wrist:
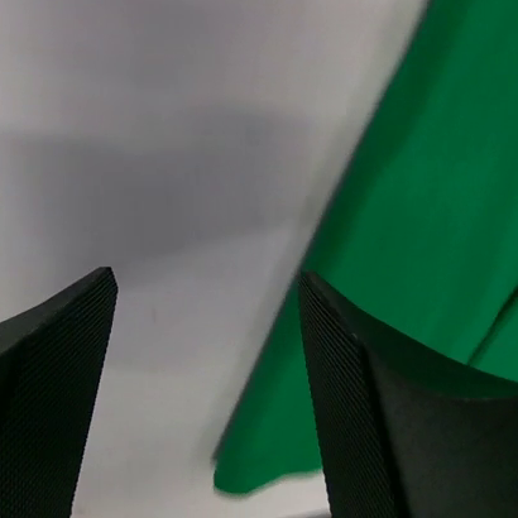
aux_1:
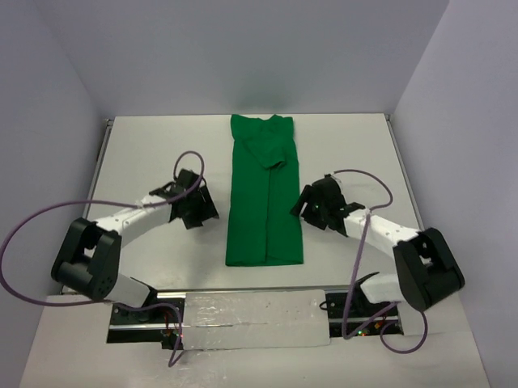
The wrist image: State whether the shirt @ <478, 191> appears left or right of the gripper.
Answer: right
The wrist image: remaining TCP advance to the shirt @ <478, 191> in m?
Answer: about 0.062m
